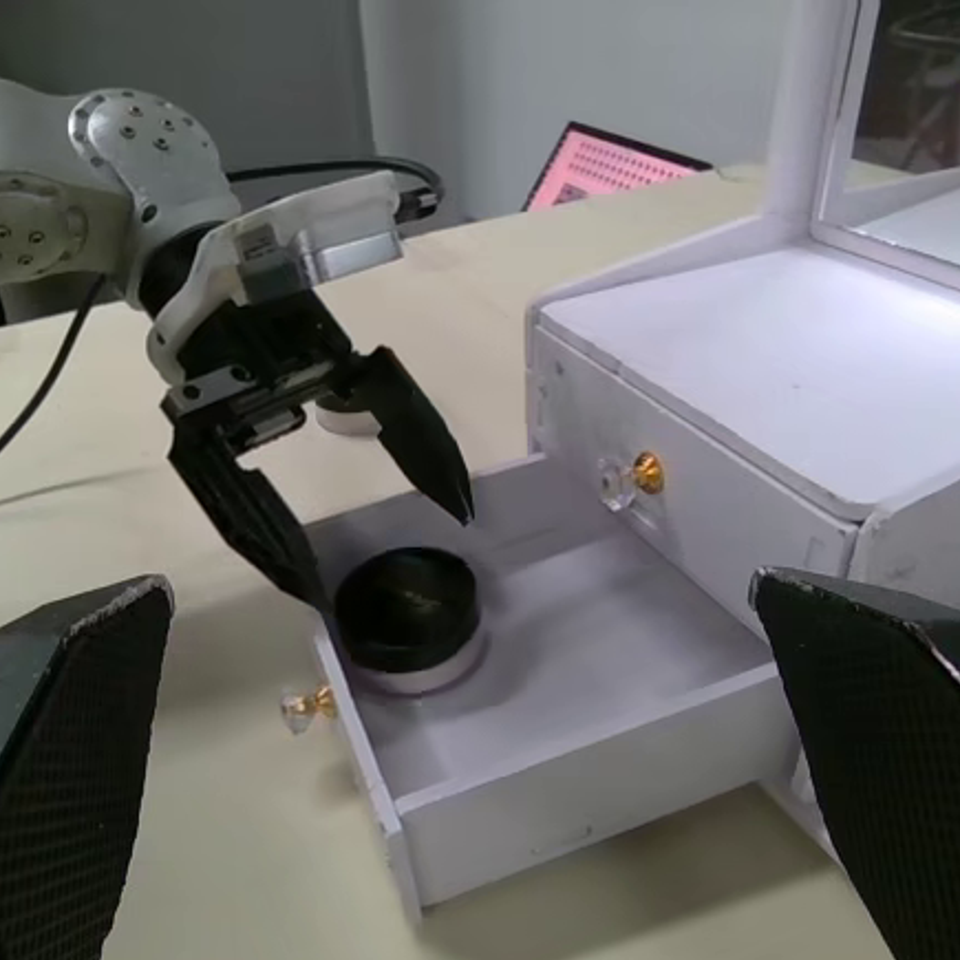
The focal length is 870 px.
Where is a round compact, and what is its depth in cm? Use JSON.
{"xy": [409, 605], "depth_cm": 30.9}
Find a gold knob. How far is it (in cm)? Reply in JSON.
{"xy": [647, 473], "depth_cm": 27.8}
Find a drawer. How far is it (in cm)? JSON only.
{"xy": [722, 519], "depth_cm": 25.4}
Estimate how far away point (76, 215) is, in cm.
29.7
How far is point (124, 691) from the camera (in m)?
0.09
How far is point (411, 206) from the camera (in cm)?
26.7
